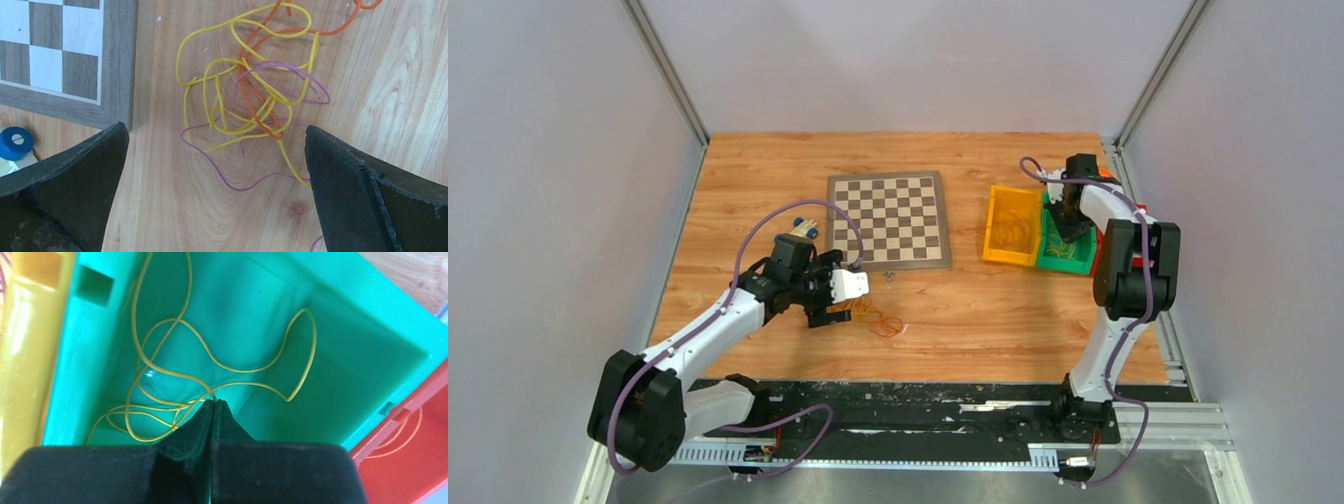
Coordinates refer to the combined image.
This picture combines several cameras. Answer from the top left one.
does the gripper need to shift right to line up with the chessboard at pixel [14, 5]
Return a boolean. False
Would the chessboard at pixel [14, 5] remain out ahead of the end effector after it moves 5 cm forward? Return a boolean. True
